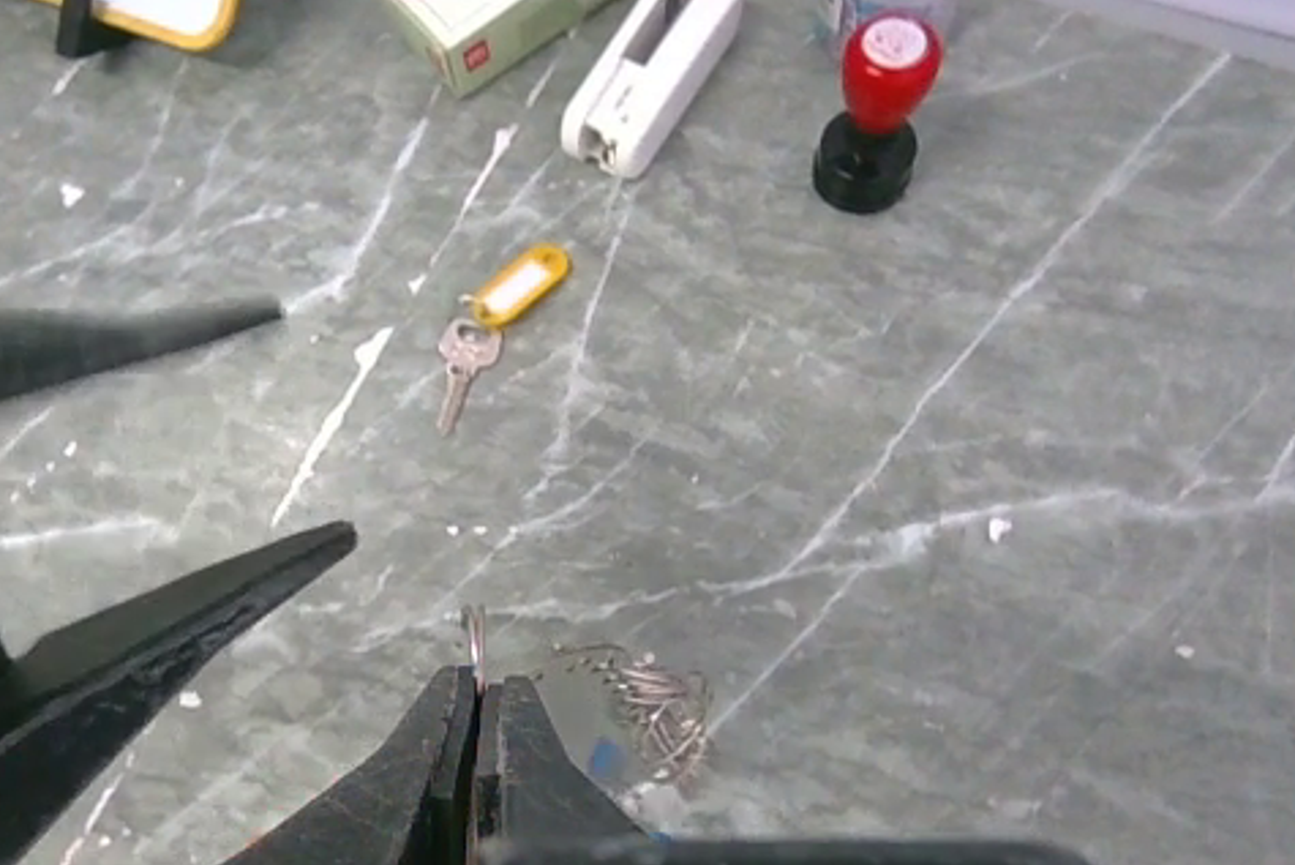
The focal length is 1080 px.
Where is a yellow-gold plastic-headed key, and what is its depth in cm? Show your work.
Pixel: (541, 268)
Opposite edges: (478, 321), (563, 248)
Apparent span = sqrt((563 - 478)**2 + (321 - 248)**2) = 112 px
Actual span ~ 4.9 cm
Distance from the camera = focal length * actual span / apparent span = 1080 * 4.9 / 112 = 47.2 cm
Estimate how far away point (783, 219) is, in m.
0.459
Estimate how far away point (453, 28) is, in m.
0.469
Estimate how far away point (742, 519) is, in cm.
41.6
